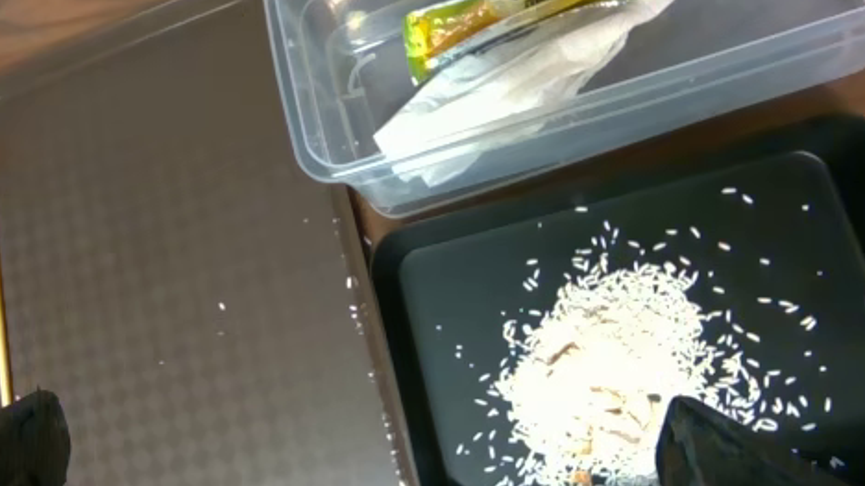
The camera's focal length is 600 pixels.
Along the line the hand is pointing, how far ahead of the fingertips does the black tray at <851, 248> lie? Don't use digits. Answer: twenty-two centimetres
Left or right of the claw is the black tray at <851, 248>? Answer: right
